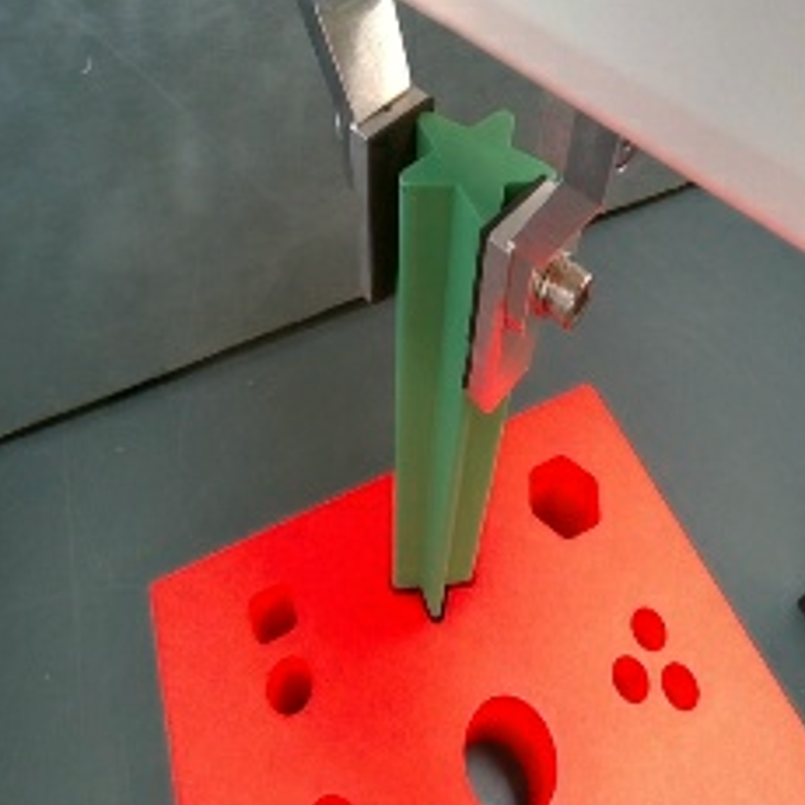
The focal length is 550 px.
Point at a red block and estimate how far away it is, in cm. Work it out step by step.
Position in the image: (351, 677)
Endpoints: (159, 631), (743, 631)
Size in the image = 743 - 159 = 584 px
Actual size ~ 24.5 cm
Distance = focal length * actual size / size in the image = 550 * 24.5 / 584 = 23.1 cm
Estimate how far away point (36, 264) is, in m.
0.31
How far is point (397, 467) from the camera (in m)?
0.18
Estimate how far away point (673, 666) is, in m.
0.23
